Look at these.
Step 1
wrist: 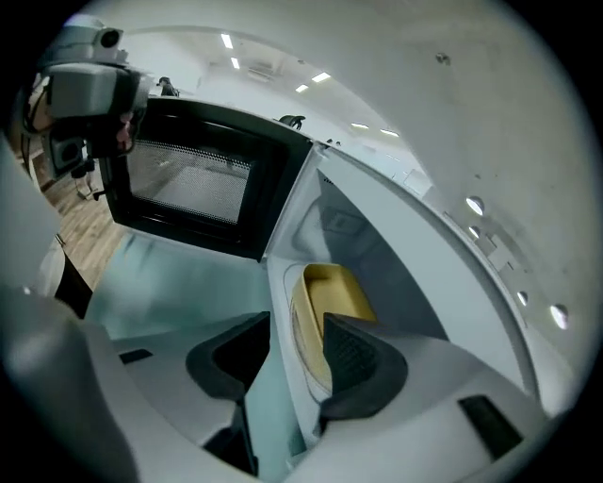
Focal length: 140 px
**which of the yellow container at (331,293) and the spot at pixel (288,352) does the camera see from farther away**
the yellow container at (331,293)

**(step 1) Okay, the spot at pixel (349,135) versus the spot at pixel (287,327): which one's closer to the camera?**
the spot at pixel (287,327)

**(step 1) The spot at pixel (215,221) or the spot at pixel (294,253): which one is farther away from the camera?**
the spot at pixel (294,253)

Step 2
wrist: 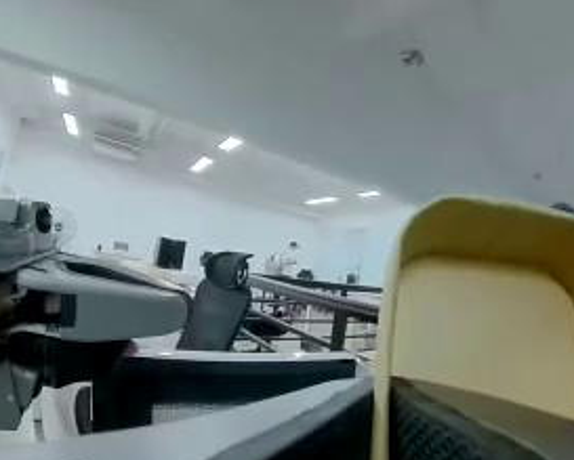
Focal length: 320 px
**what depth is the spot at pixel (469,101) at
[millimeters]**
3021 mm

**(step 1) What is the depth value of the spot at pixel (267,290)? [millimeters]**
259 mm

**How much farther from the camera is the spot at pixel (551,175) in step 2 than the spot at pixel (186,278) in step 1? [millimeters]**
3397 mm

